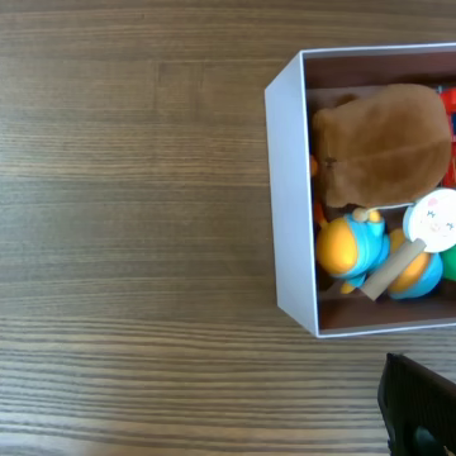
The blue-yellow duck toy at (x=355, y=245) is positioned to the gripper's right.
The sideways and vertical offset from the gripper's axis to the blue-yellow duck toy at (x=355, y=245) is 13 cm right and 8 cm down.
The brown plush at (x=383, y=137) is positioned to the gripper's right.
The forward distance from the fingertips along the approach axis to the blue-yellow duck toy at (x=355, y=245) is 21 cm.
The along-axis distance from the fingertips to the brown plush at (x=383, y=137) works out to 22 cm.
